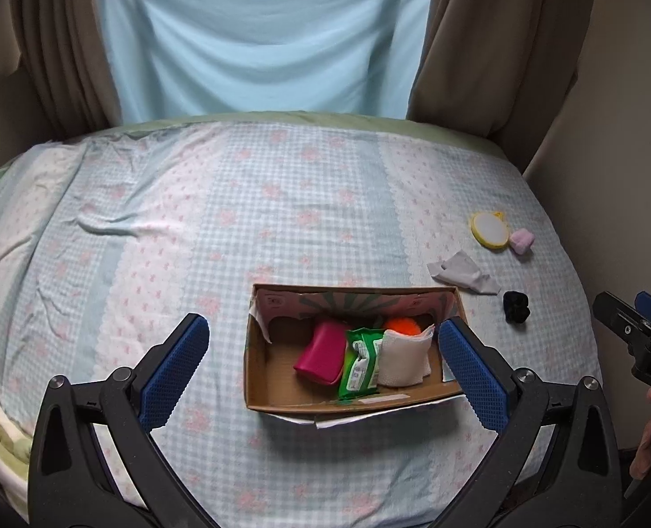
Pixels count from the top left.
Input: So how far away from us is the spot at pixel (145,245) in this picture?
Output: Roughly 50 cm.
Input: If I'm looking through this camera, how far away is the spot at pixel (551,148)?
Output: Roughly 71 cm.
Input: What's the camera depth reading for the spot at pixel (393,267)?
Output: It's 53 cm away.
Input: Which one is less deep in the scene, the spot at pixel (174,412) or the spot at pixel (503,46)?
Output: The spot at pixel (174,412) is nearer.
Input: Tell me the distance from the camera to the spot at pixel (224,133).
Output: About 69 cm.
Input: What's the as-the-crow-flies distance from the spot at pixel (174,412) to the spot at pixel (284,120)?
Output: It comes to 79 cm.
